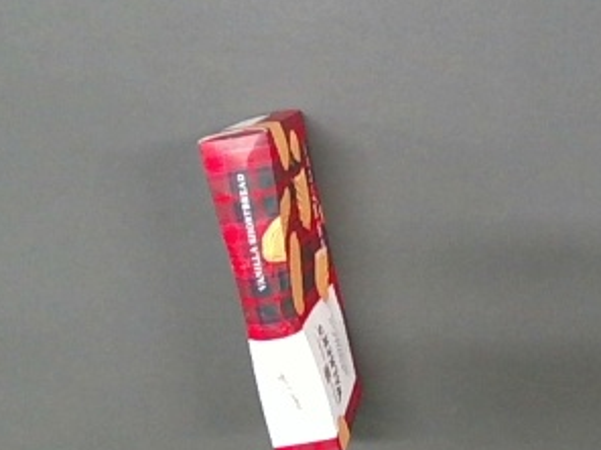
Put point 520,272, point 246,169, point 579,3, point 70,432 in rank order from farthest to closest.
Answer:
point 70,432, point 520,272, point 579,3, point 246,169

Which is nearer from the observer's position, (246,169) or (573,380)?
(246,169)

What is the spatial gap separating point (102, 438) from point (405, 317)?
0.848 feet

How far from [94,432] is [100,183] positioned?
0.199 m

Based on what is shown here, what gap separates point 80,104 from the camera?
0.568 meters

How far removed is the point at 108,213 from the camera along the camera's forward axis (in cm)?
58.3

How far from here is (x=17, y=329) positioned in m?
0.617

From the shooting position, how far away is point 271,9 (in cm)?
53.1

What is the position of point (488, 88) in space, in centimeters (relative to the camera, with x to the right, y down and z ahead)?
(12.6, -9.1, 51.9)

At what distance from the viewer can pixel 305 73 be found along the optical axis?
53.7 cm

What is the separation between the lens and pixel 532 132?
0.520 meters

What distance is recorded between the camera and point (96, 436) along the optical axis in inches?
24.73

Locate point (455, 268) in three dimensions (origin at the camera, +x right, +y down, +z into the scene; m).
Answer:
(0.111, 0.031, 0.550)

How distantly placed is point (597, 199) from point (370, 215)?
0.157m

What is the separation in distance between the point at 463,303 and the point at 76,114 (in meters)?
0.303

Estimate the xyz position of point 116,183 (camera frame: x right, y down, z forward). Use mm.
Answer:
(-129, -29, 577)

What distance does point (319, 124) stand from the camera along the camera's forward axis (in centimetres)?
54.3

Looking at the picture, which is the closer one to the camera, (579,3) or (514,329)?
(579,3)

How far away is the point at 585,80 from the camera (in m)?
0.506

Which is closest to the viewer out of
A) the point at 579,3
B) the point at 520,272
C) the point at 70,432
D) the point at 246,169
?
the point at 246,169

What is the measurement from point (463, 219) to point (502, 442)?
175mm

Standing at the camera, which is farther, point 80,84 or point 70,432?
point 70,432

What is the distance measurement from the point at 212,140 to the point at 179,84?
114mm
